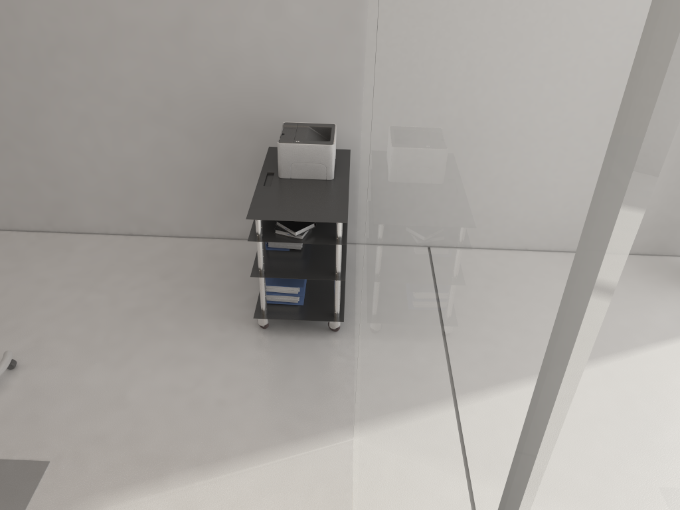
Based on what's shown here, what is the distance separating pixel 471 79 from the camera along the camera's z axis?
1.17 ft

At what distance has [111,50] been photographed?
3.87 m

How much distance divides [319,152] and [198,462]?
1.88m

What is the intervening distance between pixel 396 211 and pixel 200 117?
3.52 metres

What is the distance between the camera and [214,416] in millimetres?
3203

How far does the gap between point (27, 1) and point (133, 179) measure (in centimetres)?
131

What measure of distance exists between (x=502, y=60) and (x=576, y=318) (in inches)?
5.7

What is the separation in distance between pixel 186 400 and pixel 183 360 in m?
0.32

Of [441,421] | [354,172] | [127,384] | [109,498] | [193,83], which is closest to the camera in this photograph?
[441,421]

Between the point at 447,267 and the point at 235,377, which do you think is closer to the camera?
the point at 447,267

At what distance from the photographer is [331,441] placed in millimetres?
3087

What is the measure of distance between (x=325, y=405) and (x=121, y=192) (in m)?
2.37

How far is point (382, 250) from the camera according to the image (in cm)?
120

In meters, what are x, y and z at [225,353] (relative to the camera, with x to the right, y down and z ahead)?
(-0.70, 0.60, 3.61)

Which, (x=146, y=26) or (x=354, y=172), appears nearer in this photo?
(x=146, y=26)

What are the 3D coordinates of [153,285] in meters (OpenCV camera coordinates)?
(-1.32, 0.21, 4.15)

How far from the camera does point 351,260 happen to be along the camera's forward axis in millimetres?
4464

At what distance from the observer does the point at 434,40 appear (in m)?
0.53

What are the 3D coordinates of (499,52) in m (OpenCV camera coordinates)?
(0.08, -0.10, 0.29)

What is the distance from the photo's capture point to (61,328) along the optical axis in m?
3.75

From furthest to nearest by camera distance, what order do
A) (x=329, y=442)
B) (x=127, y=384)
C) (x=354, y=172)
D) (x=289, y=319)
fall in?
(x=354, y=172) > (x=289, y=319) > (x=127, y=384) > (x=329, y=442)

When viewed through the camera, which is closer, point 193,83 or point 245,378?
point 245,378

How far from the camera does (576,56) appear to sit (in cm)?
19
